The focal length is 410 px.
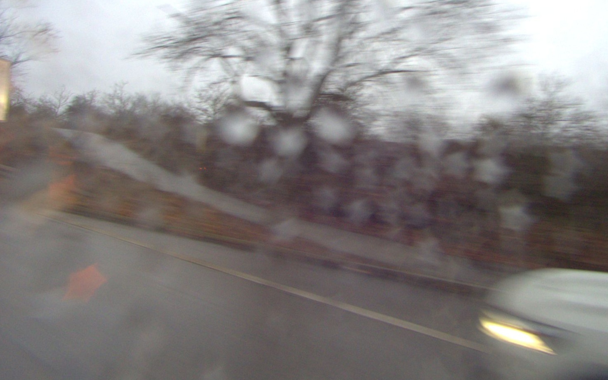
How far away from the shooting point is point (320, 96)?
14.1 m

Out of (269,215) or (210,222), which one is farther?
(269,215)

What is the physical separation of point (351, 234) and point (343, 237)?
1.94 ft

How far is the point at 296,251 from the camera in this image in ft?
27.9

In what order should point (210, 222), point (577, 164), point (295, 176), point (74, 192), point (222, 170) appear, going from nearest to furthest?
point (210, 222)
point (577, 164)
point (74, 192)
point (295, 176)
point (222, 170)

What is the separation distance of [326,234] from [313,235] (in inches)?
17.7

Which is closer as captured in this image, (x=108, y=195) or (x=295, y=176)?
(x=108, y=195)

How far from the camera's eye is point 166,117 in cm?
3153

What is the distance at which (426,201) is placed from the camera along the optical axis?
11.5 metres

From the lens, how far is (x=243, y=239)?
29.8 feet

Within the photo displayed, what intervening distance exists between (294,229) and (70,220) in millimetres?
5170

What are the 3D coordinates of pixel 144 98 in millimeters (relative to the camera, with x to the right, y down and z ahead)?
(-13014, -7162, 34386)

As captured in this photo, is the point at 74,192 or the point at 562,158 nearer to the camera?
the point at 562,158

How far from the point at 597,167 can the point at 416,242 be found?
5711 mm

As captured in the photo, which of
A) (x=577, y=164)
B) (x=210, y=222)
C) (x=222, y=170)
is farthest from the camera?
(x=222, y=170)

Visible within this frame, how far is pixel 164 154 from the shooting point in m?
18.4

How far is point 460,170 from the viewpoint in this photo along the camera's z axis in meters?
13.4

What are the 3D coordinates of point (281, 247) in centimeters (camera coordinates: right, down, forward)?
(-46, 117, 867)

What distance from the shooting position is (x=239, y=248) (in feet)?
29.1

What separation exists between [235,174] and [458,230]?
27.0ft

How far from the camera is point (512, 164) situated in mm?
11861

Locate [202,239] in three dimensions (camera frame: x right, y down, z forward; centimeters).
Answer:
(-226, 108, 939)

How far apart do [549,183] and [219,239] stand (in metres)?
8.67
